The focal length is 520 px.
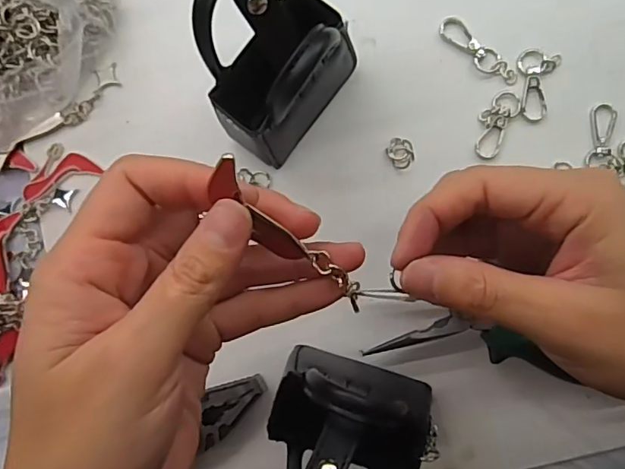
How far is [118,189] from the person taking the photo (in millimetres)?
171

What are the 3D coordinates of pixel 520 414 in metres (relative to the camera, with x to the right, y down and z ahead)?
(0.113, 0.097, 0.274)

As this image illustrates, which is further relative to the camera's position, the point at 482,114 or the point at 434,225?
the point at 482,114

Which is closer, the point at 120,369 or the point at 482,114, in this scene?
the point at 120,369

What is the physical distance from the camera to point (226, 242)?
16.7cm

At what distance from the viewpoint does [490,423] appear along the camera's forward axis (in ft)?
0.90

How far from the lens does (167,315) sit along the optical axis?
6.19 inches

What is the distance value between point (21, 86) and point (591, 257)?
302 millimetres

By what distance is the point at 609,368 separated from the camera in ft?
0.54

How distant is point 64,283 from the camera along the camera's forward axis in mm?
161

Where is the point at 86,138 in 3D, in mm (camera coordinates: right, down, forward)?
(-129, -55, 313)

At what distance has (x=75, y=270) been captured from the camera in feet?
0.53

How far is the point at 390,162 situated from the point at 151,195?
0.506ft

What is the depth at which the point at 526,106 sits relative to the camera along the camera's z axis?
0.919 feet

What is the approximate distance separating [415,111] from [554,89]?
0.255 ft

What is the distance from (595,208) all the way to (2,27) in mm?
302

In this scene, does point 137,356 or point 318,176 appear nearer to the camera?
point 137,356

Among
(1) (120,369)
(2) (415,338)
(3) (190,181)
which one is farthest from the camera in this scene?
(2) (415,338)

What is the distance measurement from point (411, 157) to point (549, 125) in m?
0.08

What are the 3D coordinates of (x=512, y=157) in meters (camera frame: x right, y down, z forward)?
(0.111, -0.043, 0.280)

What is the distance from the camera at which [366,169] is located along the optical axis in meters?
0.29

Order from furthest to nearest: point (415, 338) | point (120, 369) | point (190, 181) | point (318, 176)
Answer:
point (318, 176), point (415, 338), point (190, 181), point (120, 369)

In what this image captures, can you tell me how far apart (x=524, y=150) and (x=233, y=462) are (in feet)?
0.76
